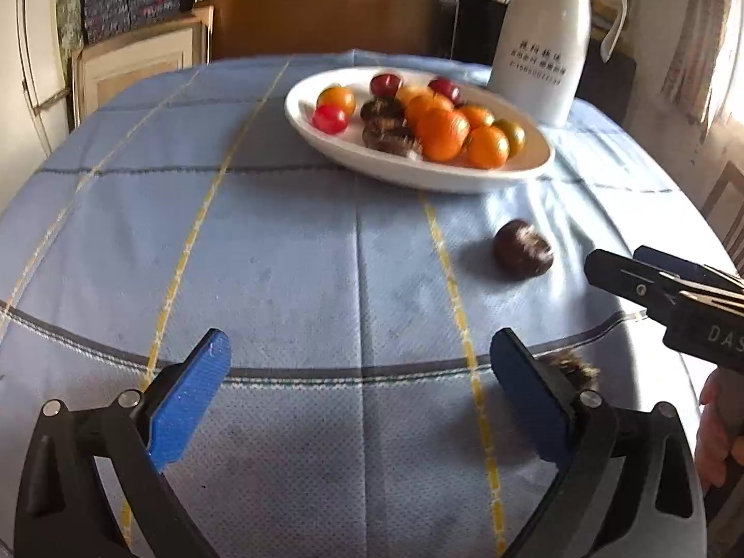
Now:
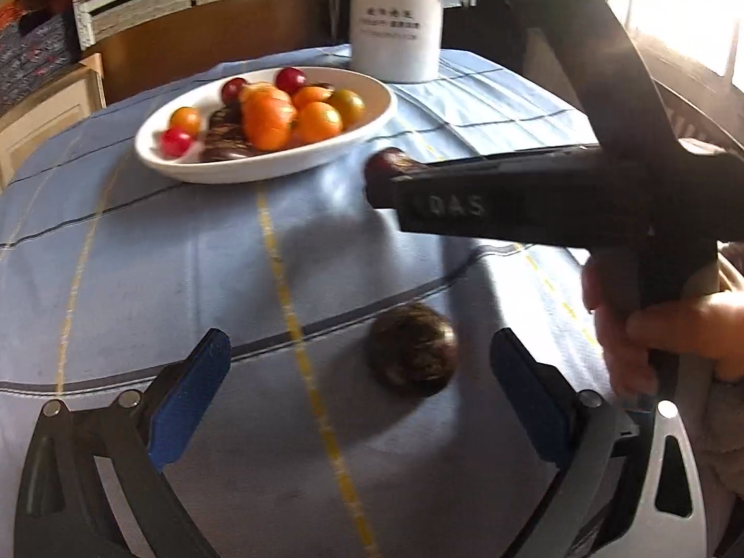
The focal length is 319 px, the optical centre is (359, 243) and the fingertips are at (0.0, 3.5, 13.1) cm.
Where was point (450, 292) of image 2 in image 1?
[593, 347]
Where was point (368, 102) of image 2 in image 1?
[528, 139]
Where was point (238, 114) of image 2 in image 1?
[399, 112]
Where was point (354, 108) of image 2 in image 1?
[517, 142]
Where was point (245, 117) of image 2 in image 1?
[414, 119]
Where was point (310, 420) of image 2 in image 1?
[477, 450]
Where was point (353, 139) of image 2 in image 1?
[524, 177]
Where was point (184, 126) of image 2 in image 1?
[340, 107]
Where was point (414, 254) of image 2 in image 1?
[568, 305]
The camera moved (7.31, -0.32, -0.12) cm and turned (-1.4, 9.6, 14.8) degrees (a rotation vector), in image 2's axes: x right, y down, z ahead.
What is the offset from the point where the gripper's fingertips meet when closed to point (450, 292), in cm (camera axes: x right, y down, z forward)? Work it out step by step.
In image 1: (593, 347)
Lens distortion: too large to triangulate
Depth by eye: about 16.8 cm
Right of the camera: about 5.0 cm
Down from the camera: about 2.7 cm
From the fingertips = (right, down, depth) - fingertips = (5.0, 2.7, 16.8) - (0.0, 3.5, 13.1) = (5.0, -0.8, 3.7) cm
Between the fingers? no
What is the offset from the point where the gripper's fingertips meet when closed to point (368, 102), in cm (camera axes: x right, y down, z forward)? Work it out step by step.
In image 1: (528, 139)
Lens distortion: too large to triangulate
Depth by eye: about 30.9 cm
Right of the camera: about 0.9 cm
Down from the camera: about -14.7 cm
From the fingertips = (right, down, depth) - fingertips = (0.9, -14.7, 30.9) - (0.0, 3.5, 13.1) = (0.9, -18.2, 17.8) cm
Between the fingers? no
